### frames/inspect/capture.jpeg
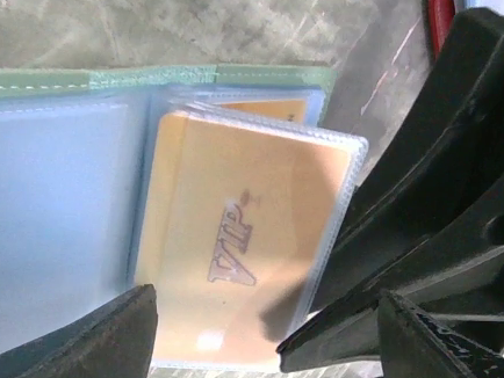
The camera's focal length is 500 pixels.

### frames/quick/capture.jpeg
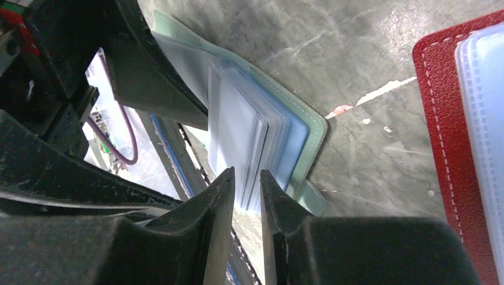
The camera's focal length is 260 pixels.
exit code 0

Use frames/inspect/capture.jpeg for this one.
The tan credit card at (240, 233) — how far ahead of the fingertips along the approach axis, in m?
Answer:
0.016 metres.
